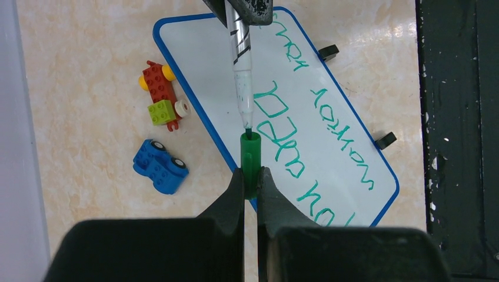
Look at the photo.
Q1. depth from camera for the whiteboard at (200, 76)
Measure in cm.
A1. 24.2

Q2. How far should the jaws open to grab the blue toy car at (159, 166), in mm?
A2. 50

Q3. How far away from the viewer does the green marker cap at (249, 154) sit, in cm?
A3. 13.4

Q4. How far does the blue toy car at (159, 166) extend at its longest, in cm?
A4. 9.6

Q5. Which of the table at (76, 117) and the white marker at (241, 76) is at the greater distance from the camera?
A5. table

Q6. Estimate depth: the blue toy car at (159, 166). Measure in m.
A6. 0.410

